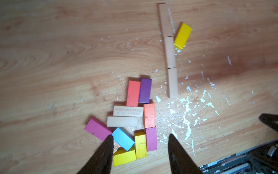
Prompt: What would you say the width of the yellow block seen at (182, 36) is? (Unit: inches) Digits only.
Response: 1.2

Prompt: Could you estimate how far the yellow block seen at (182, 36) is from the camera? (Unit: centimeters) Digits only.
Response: 25.9

